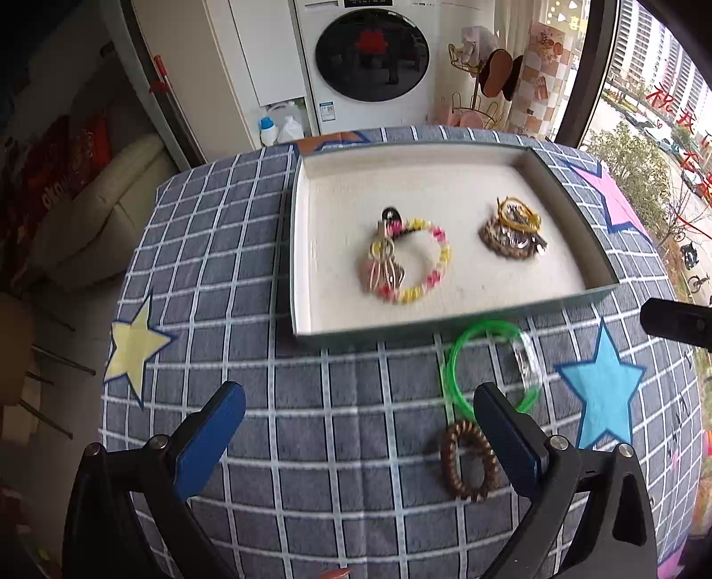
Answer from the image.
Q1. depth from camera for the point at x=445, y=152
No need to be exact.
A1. That's 11 inches.

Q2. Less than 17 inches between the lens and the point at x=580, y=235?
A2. yes

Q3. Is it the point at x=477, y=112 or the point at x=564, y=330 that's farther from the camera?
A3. The point at x=477, y=112 is deeper.

